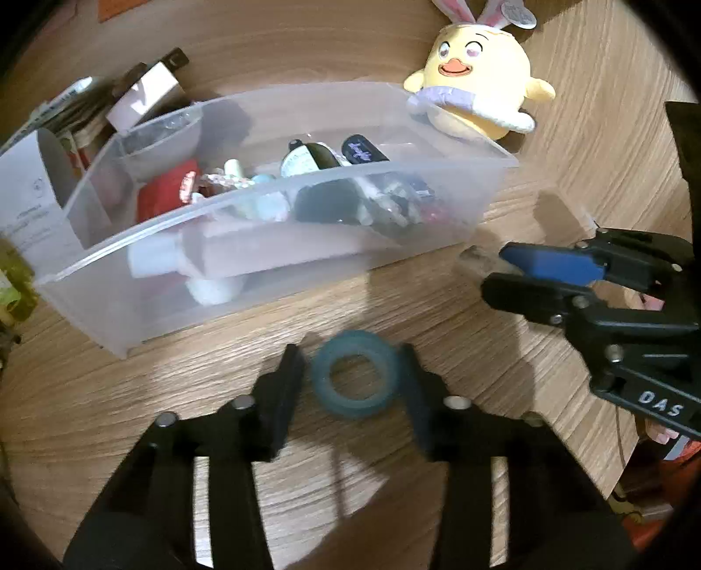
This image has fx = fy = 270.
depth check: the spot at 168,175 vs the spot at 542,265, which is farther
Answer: The spot at 168,175
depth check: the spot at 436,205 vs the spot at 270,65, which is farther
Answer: The spot at 270,65
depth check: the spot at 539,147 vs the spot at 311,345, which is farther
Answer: The spot at 539,147
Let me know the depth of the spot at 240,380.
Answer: 11.9 cm
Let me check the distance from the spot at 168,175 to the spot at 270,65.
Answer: 19.4 cm
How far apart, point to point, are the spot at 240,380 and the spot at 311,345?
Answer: 4.1 cm
